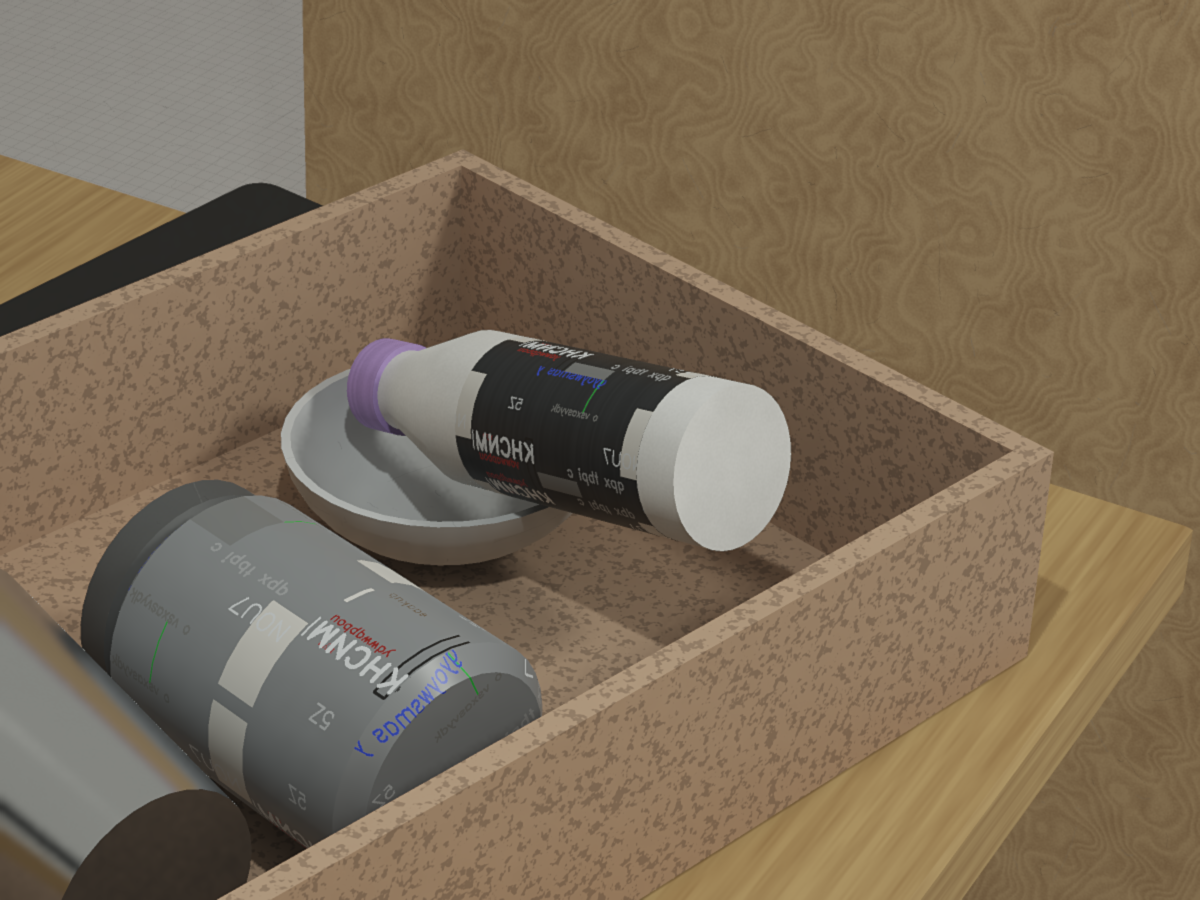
Q1. Is the camera more than 500 millimetres away from the bottle at (584, 432)?
A1. yes

Q2. Which is the far one, the point at (1096, 21) or the jar at (294, 658)?
A2. That would be the point at (1096, 21).

Q3. How far back from the lens is the point at (147, 579)? I need it in millimetres.
A3. Estimated at 882 millimetres.

